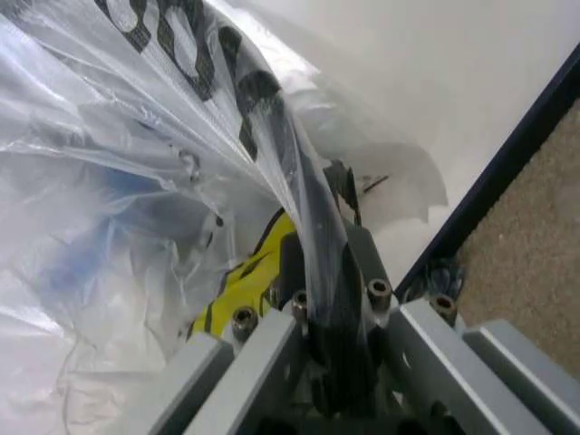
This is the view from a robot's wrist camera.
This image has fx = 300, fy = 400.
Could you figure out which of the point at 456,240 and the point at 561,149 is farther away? The point at 456,240, it's more distant.
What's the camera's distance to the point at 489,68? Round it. That's 35 centimeters.
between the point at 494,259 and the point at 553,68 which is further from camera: The farther one is the point at 494,259.
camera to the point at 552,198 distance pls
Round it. It's 38 centimeters away.
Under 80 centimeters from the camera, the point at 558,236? yes
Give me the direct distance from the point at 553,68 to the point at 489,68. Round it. approx 9 centimeters
